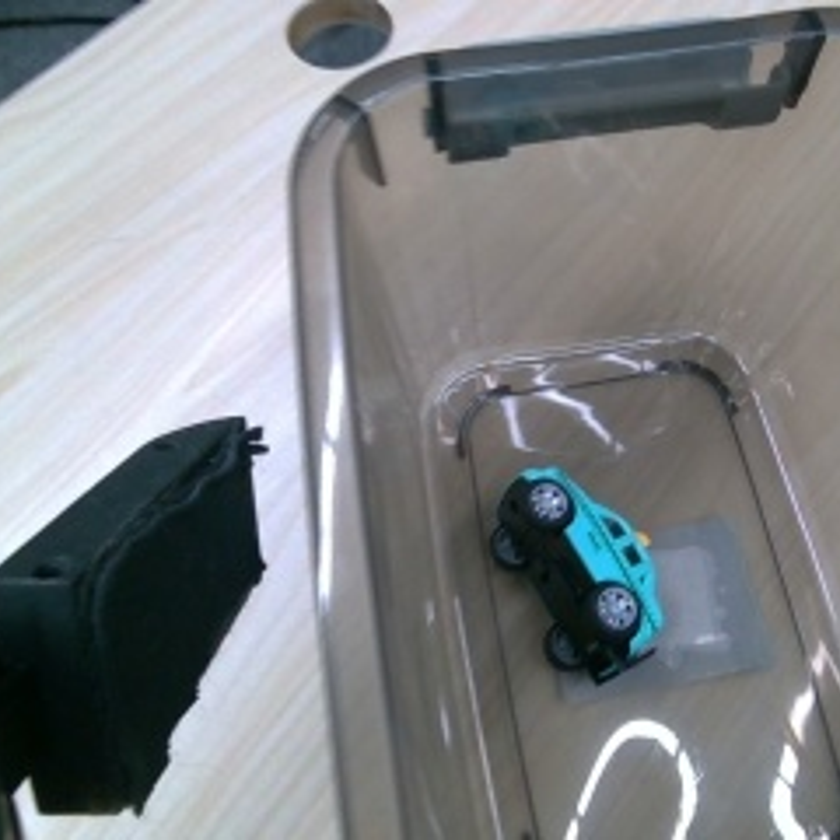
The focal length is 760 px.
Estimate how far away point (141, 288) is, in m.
0.305
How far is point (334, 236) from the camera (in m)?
0.160
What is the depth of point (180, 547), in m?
0.076
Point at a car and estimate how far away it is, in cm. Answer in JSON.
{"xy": [589, 568], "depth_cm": 22.2}
